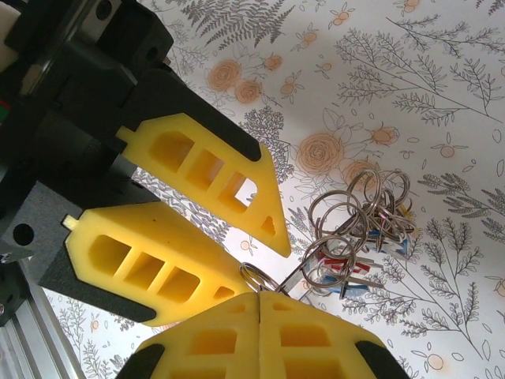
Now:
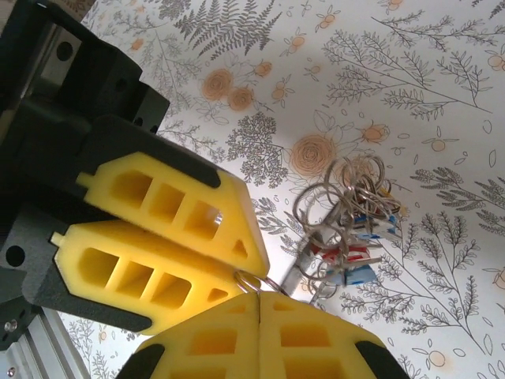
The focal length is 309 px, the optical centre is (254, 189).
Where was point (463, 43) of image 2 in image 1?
[477, 51]
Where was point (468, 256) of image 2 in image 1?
[471, 262]
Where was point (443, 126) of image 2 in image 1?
[452, 133]
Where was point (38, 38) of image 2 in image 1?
moved
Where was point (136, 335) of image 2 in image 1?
[129, 326]
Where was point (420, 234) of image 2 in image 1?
[425, 239]
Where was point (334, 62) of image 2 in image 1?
[346, 61]
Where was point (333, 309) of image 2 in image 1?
[334, 309]
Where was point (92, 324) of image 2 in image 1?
[84, 312]
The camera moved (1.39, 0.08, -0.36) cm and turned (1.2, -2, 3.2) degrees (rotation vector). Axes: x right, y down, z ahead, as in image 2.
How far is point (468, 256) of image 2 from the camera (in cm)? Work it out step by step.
Match in image 1: (471, 262)
Lens distortion: small
Without the rotation = (471, 262) rotated by (-1.2, 2, -3.2) degrees = (493, 258)
Parallax in x = 493 − 468 = 25 px
Pixels from centre = 493 − 254 = 239 px
Depth = (focal length × move right − pixels from centre × move ahead) ÷ parallax = (309 × 1.39 − 239 × (-0.36)) ÷ 25 = (429.51 − (-86.04)) ÷ 25 = 515.55 ÷ 25 = 20.6 cm
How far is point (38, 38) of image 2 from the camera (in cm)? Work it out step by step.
Match in image 1: it moved, so can't triangulate
Estimated depth ≈ 9.2 cm
